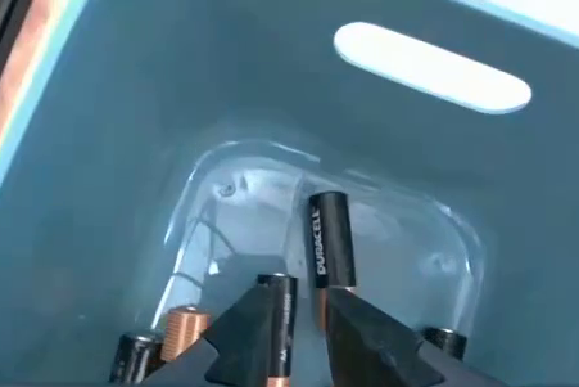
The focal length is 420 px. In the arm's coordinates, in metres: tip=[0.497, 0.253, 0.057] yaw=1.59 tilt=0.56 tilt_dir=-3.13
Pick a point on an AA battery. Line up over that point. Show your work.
AA battery: at (188, 320)
Spot straight below the gripper: (296, 311)
Gap right in the picture ≈ -0.032 m
Gap up in the picture ≈ -0.003 m
Picture right, in the arm's axes = (cos(yaw), sin(yaw)) = (cos(1.59), sin(1.59)) = (-0.019, 1.000)
Picture up, in the arm's axes = (-sin(yaw), cos(yaw)) = (-1.000, -0.019)
Move = gap right · picture right + gap up · picture up = -0.032 · (-0.019, 1.000) + (-0.003) · (-1.000, -0.019) = (0.004, -0.032) m
New position = tip + move = (0.497, 0.253) + (0.004, -0.032) = (0.501, 0.221) m
Length of the move = √(0.004² + (-0.032)²) = 0.032 m
Already lined up (within 0.02 m)? 0.032 ≥ 0.02, so no
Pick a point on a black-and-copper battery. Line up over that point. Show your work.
Black-and-copper battery: at (281, 351)
Spot straight below the gripper: (296, 311)
Gap right in the picture ≈ -0.005 m
Gap up in the picture ≈ -0.012 m
Picture right, in the arm's axes = (cos(yaw), sin(yaw)) = (cos(1.59), sin(1.59)) = (-0.019, 1.000)
Picture up, in the arm's axes = (-sin(yaw), cos(yaw)) = (-1.000, -0.019)
Move = gap right · picture right + gap up · picture up = -0.005 · (-0.019, 1.000) + (-0.012) · (-1.000, -0.019) = (0.012, -0.005) m
New position = tip + move = (0.497, 0.253) + (0.012, -0.005) = (0.509, 0.248) m
Length of the move = √(0.012² + (-0.005)²) = 0.013 m
Already lined up (within 0.02 m)? 0.013 < 0.02, so yes
